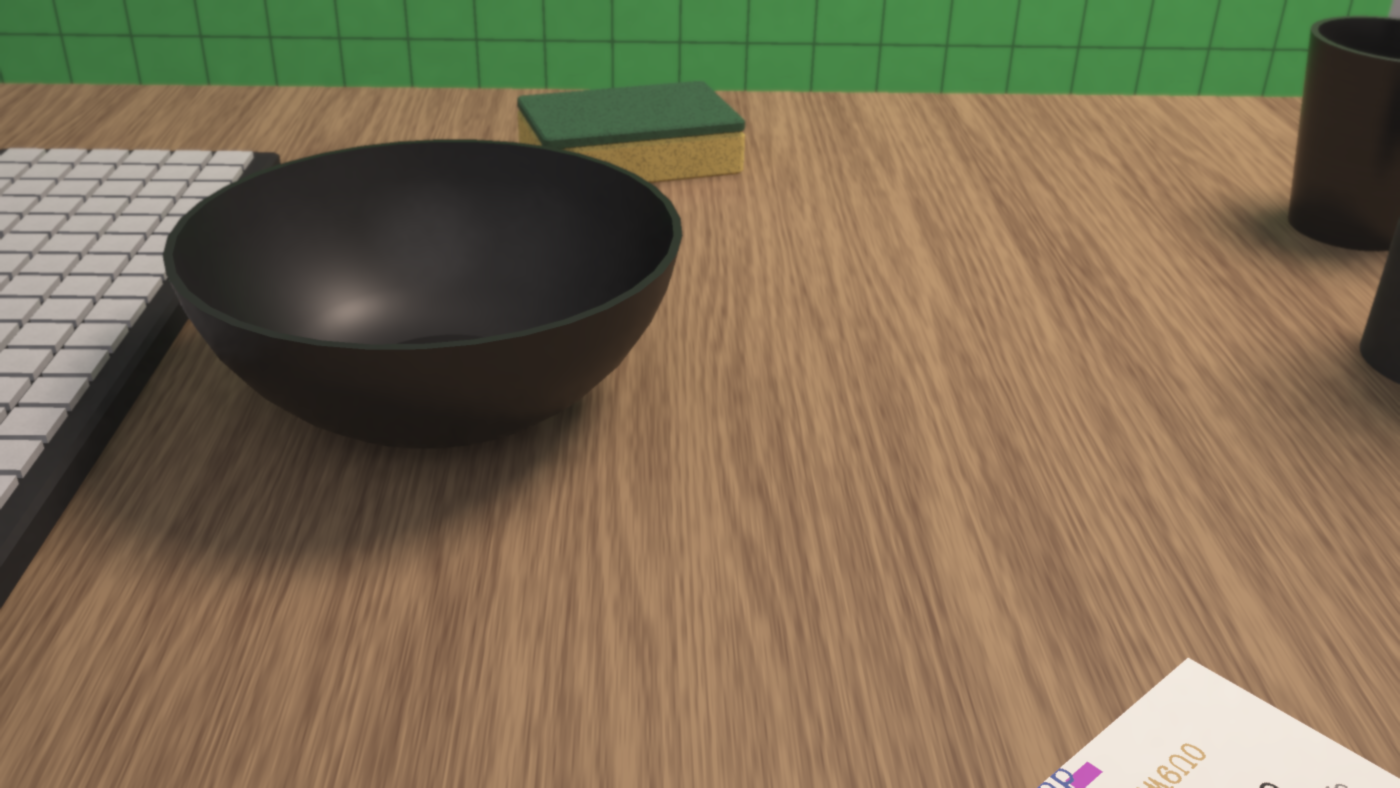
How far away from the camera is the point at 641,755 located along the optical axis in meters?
0.325

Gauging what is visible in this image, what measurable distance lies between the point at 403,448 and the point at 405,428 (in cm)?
4.2

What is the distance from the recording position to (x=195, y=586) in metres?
0.375

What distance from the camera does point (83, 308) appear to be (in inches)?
18.93

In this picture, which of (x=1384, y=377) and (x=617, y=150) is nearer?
(x=1384, y=377)

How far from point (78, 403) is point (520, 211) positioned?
0.171 metres

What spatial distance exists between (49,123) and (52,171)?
0.120 meters

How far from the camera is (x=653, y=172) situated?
2.088 feet

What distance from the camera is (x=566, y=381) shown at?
403 mm

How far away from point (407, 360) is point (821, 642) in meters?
0.138

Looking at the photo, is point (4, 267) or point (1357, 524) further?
point (4, 267)

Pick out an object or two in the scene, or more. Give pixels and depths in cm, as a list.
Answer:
- sponge (641, 128): 62.5 cm

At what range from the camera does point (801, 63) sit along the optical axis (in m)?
1.010

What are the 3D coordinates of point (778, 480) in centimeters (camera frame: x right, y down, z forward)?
(2.5, 2.8, 42.7)

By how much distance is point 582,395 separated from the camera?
1.408 feet

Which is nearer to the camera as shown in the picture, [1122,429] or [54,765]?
[54,765]

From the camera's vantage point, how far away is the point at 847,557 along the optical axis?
1.292 ft

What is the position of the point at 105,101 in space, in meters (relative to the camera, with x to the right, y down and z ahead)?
(-0.324, -0.159, 0.723)
